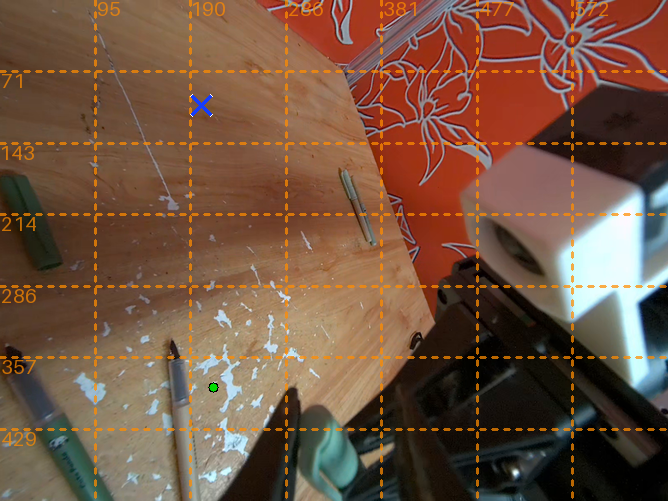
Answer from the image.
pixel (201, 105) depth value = 32.0 cm.
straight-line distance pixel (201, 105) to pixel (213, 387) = 27.7 cm.
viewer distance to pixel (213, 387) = 23.9 cm.
